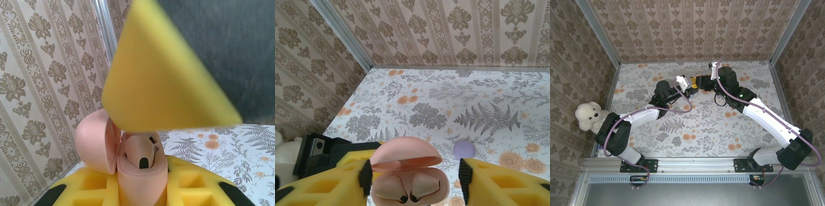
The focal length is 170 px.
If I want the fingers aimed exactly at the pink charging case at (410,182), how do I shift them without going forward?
left by 3 mm; down by 14 mm

